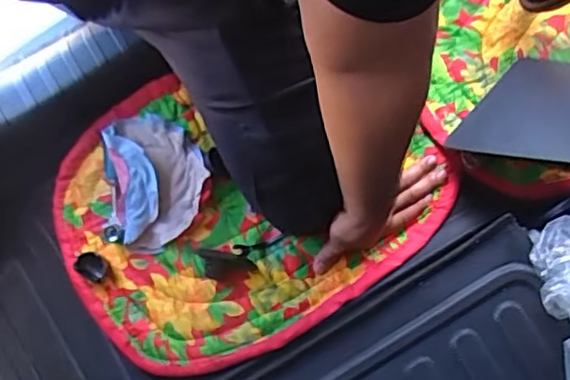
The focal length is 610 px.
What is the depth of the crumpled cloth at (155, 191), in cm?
73.6
